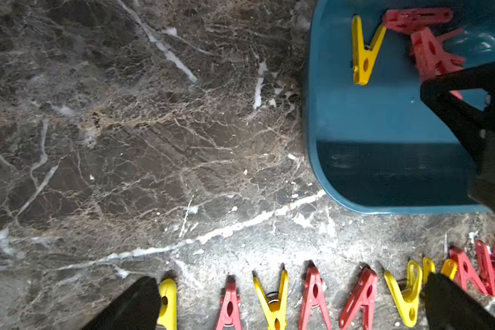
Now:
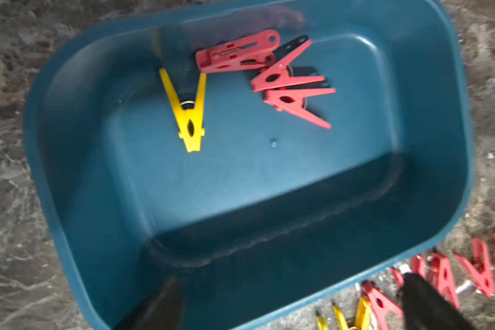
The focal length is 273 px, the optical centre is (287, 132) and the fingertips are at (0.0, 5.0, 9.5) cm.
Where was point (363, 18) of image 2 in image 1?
out of view
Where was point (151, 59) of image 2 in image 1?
[355, 6]
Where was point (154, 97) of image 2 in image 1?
[342, 36]
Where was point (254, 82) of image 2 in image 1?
[415, 47]
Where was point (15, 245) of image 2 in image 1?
[220, 112]
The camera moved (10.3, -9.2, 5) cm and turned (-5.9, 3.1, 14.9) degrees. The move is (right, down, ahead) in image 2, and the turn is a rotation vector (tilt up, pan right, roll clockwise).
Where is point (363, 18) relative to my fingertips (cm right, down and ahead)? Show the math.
Same point in image 1: out of view, so can't triangulate
Estimated depth ~ 20.2 cm
Right of the camera ~ 5.6 cm
Down from the camera ~ -7.9 cm
Offset = (right, down, depth) - fingertips = (5.6, -7.9, 20.2) - (0.0, 5.0, 9.5) = (5.6, -12.9, 10.7) cm
Between the fingers? no
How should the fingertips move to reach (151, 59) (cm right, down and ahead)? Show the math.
Same point in image 1: (355, 6)
Lens distortion: small
Corrected for the turn = (355, 6) rotated by (5.9, -3.1, -14.9) degrees = (303, -41)
Parallax in x = 303 - 151 = 152 px
Pixels from centre = 303 - 287 = 16 px
Depth = (focal length * move right - pixels from centre * move ahead) / parallax = (273 * 10.3 - 16 * 5) / 152 = (2811.9 - 80) / 152 = 2731.9 / 152 = 18.0 cm
Right of the camera ~ -9.0 cm
Down from the camera ~ -4.5 cm
Offset = (right, down, depth) - fingertips = (-9.0, -4.5, 18.0) - (0.0, 5.0, 9.5) = (-9.0, -9.5, 8.5) cm
Between the fingers? no
